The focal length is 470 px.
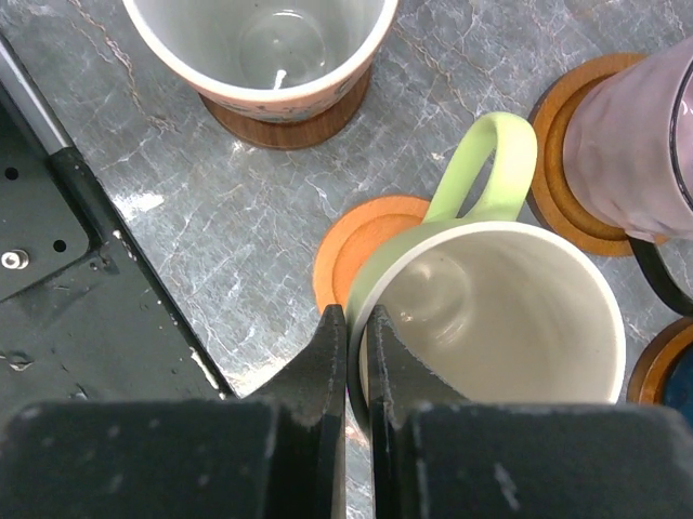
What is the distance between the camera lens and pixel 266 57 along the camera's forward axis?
0.746ft

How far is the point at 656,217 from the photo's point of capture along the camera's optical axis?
0.617 feet

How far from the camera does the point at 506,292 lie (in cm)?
16.6

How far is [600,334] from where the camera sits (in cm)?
13.1

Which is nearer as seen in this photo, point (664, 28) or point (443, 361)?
point (443, 361)

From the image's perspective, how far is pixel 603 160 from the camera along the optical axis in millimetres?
204

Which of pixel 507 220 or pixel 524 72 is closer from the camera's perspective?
pixel 507 220

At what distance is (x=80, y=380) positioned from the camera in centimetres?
24.9

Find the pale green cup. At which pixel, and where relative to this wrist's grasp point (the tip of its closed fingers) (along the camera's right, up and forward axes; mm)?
[493, 314], offset (50, -3, 24)

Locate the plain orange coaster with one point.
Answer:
[363,243]

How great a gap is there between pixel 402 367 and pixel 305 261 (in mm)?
165

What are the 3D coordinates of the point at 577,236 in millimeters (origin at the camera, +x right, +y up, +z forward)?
(127, 13, 250)

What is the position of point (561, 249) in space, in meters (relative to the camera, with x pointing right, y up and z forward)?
(0.058, 0.003, 0.123)

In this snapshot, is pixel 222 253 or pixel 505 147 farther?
pixel 222 253

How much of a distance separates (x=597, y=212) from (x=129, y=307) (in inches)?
9.76

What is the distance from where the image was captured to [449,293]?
0.606ft

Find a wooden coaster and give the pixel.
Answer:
(286,129)

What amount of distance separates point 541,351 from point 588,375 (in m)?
0.020

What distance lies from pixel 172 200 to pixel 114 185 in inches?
1.17

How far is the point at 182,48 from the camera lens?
0.506 feet
